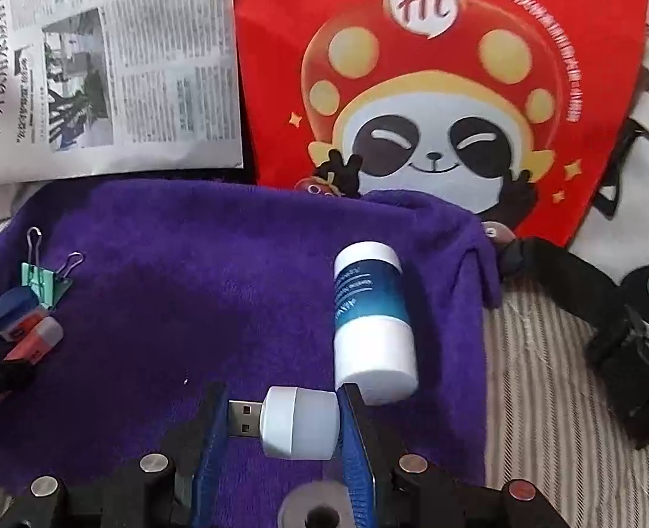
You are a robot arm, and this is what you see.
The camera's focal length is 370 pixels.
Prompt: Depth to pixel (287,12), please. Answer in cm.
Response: 16.5 centimetres.

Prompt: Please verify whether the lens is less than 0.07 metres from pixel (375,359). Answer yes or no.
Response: No.

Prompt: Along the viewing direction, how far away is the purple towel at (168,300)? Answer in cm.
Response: 20.5 centimetres.

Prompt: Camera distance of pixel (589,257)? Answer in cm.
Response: 21.1 centimetres.

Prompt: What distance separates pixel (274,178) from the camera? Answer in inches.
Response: 9.4 inches.

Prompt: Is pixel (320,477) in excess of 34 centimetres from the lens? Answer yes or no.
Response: No.

